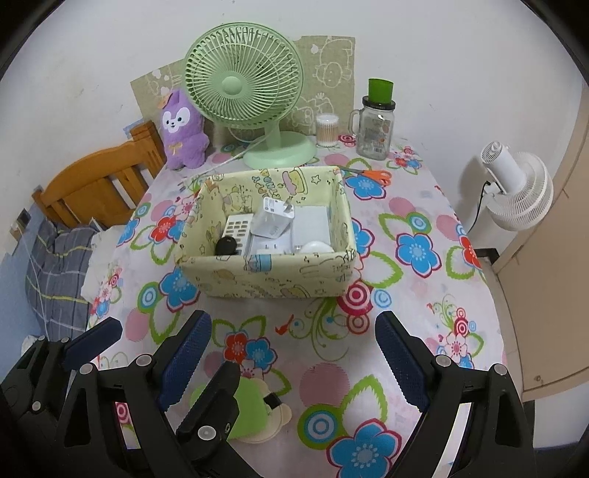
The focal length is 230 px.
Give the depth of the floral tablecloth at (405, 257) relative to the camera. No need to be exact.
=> about 314 mm
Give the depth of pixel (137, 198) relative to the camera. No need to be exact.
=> about 685 mm
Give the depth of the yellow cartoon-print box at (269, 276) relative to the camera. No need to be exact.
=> about 236 mm
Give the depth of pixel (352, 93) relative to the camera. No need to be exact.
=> about 461 mm
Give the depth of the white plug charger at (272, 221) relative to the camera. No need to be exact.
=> about 310 mm
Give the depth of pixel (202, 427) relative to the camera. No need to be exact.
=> about 62 mm
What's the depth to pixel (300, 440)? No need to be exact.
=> about 189 mm
